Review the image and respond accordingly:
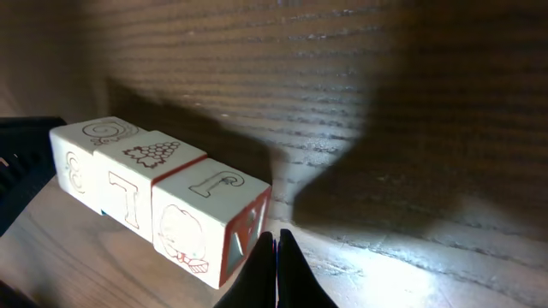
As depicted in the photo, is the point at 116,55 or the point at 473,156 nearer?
the point at 473,156

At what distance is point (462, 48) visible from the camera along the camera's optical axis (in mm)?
65

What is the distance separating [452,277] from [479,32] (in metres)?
0.069

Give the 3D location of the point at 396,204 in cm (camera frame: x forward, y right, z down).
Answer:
(8.5, 3.8, 1.6)

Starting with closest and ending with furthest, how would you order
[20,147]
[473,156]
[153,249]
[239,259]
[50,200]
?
[473,156]
[239,259]
[20,147]
[153,249]
[50,200]

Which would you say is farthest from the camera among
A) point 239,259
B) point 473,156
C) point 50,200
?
point 50,200

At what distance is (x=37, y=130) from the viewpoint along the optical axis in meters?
0.123

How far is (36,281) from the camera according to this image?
302 mm

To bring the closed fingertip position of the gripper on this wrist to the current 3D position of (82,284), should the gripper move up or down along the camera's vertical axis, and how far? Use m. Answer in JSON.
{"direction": "down", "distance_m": 0.079}

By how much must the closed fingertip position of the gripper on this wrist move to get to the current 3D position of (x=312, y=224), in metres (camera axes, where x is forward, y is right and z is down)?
(0.008, 0.015, -0.008)

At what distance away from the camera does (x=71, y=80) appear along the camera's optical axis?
14.7cm

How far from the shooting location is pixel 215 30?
0.313ft

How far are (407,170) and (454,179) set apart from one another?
1.2 cm

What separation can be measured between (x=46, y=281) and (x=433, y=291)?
35.6cm

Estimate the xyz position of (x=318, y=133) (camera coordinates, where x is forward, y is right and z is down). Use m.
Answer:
(0.090, 0.015, -0.006)

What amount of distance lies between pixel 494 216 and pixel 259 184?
0.231ft

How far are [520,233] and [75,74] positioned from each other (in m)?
0.191

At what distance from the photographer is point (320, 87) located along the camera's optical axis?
85 mm

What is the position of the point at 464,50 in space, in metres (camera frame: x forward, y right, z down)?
(0.065, 0.046, -0.024)

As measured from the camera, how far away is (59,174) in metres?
0.118

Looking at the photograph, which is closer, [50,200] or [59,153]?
[59,153]

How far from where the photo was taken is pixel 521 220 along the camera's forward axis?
70 millimetres

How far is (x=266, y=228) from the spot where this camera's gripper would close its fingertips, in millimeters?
19

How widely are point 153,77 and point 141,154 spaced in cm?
3.5

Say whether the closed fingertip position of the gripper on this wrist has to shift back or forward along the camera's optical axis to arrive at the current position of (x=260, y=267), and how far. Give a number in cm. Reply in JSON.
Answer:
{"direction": "back", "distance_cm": 2.5}

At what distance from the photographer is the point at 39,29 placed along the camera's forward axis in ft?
0.478

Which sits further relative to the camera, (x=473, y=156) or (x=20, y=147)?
(x=20, y=147)
